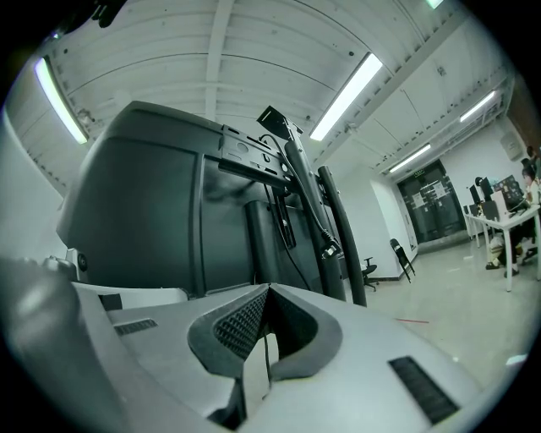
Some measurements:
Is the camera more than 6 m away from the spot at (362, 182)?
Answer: No.
